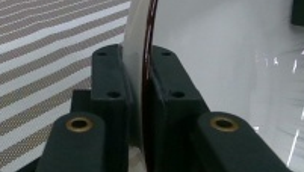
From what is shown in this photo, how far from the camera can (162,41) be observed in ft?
0.421

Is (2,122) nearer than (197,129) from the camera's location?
No

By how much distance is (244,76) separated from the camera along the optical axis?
0.595 feet

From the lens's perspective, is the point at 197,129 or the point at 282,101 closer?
the point at 197,129

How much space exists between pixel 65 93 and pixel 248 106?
0.173 meters

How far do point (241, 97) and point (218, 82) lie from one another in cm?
2.2

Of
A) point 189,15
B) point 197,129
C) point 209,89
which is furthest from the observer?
point 209,89

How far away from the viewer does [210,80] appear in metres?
0.165

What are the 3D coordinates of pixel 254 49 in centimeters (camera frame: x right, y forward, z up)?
(5.4, 18.4, 2.0)

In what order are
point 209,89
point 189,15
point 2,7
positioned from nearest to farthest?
point 189,15 < point 209,89 < point 2,7

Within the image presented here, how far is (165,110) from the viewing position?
0.074m

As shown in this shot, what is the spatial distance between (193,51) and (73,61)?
207 mm

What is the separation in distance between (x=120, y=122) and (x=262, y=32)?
134 millimetres

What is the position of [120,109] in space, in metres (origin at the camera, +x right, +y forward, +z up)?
(-0.007, 0.076, -0.005)

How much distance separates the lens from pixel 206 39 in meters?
0.157

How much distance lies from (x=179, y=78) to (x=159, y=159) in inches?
0.77

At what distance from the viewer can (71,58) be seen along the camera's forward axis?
1.094 ft

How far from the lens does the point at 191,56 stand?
148 mm

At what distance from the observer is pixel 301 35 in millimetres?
200

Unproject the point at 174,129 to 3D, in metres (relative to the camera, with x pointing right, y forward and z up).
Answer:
(0.005, 0.076, -0.009)

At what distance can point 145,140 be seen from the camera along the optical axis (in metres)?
0.080

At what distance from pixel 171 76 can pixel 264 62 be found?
0.390 feet

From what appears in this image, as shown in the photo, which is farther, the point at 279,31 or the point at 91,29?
the point at 91,29
